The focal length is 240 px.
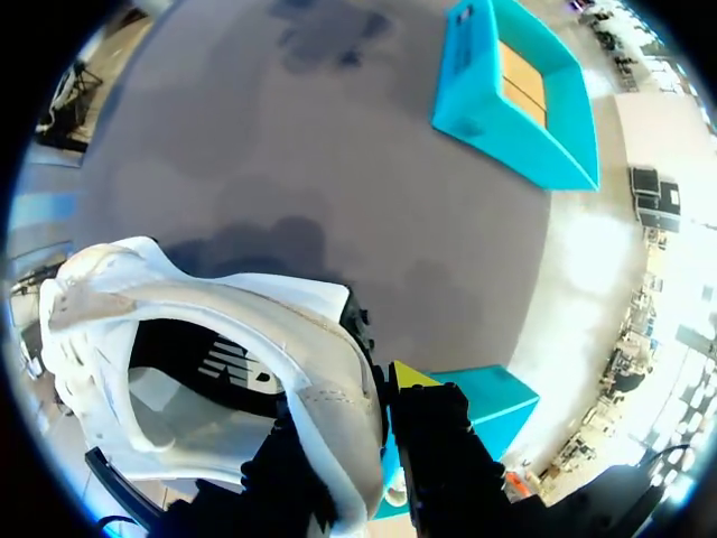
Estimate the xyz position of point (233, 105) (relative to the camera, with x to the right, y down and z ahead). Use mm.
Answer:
(-190, -229, 213)

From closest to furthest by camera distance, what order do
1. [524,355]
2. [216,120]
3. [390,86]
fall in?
[216,120] → [390,86] → [524,355]

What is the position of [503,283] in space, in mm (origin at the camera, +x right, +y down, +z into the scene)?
(247, 14, 404)

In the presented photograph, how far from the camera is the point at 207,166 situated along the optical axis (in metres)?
0.226

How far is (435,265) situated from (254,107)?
0.350m

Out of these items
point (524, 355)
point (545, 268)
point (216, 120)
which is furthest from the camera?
point (524, 355)

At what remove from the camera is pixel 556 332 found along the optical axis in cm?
52.7

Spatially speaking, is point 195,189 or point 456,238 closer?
point 195,189

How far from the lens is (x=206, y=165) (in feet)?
0.740

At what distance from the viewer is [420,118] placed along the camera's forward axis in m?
0.289

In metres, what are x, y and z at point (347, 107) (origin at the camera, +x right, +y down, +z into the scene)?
(-0.036, -0.229, 0.260)

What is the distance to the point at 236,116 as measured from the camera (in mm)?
220

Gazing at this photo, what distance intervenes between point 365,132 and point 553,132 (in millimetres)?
431

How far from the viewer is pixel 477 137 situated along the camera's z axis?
28.3 cm

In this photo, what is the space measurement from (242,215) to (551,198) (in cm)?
59.5

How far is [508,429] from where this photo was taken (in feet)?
1.229

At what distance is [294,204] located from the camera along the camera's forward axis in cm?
27.4

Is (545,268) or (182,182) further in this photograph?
(545,268)

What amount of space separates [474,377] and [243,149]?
1.755 feet

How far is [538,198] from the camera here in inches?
15.34

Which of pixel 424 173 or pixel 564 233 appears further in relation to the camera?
pixel 564 233

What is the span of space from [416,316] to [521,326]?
291mm

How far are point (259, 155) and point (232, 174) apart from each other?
0.042m
